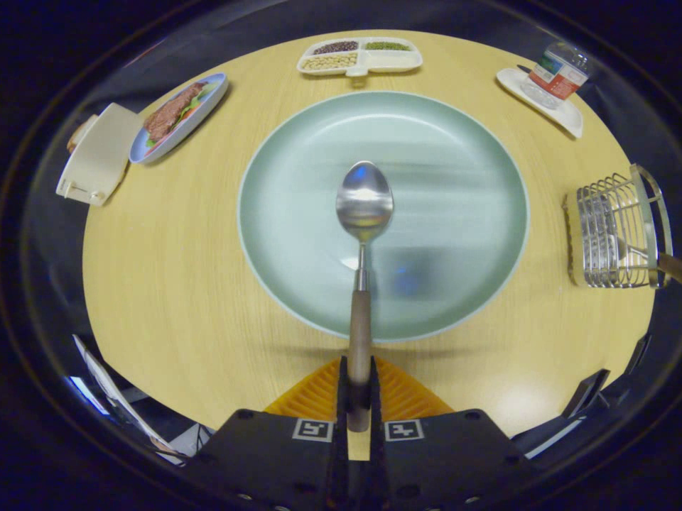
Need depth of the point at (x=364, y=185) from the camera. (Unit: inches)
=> ~5.8 inches
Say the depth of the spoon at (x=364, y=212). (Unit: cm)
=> ~14.6 centimetres
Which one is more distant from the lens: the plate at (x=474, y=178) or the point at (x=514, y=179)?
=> the plate at (x=474, y=178)
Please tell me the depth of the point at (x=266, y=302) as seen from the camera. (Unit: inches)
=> ~6.3 inches
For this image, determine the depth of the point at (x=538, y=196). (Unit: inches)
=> ~5.4 inches
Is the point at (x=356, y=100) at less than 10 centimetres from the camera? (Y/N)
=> N
